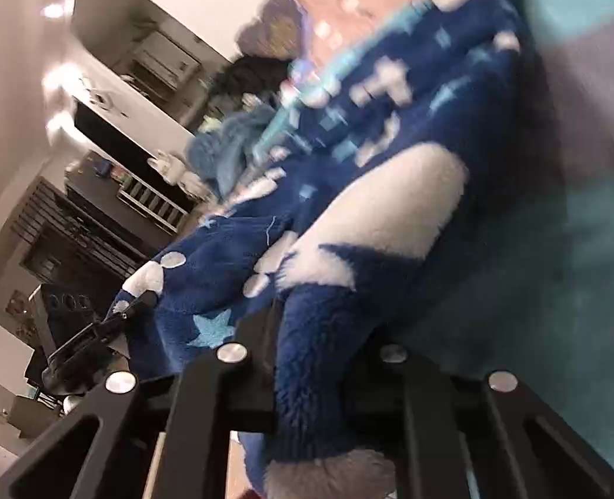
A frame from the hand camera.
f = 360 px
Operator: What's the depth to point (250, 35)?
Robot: 1592mm
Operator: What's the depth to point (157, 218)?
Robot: 4407mm
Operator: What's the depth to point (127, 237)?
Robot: 4469mm
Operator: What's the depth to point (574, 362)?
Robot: 121mm
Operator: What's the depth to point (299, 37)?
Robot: 1383mm
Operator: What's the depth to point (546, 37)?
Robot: 242mm
